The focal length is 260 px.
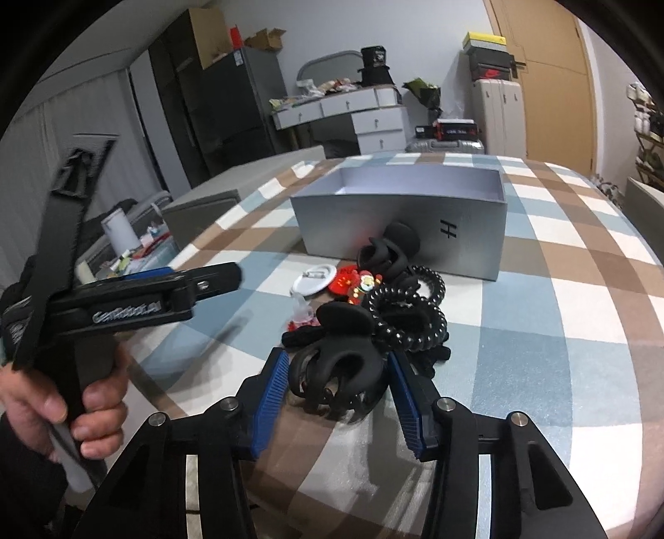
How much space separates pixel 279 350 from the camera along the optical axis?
10.9 centimetres

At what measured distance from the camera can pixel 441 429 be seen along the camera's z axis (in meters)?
0.065

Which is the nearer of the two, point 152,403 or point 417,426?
point 417,426

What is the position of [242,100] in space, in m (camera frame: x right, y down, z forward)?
(-0.763, -1.489, 1.514)

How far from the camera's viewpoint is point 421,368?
125mm

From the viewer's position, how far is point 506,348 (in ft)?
0.413

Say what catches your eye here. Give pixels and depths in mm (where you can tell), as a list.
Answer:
- black coiled hair tie [411, 307]
- white badge [313, 280]: 214 mm
- grey box [346, 218]: 205 mm
- small red ornament [357, 284]: 157 mm

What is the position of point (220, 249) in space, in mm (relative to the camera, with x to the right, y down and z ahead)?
(-168, -54, 331)

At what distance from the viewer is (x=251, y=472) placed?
100mm

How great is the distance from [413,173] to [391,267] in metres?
0.143

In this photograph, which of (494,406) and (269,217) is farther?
(269,217)

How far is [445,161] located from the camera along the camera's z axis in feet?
1.490

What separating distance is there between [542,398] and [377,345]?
9.8cm

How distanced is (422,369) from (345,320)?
0.162 feet

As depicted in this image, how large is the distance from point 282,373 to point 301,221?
16.1cm

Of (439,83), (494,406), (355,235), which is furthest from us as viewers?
(439,83)

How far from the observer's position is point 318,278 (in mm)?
211

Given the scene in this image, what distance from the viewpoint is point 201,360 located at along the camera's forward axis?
172mm
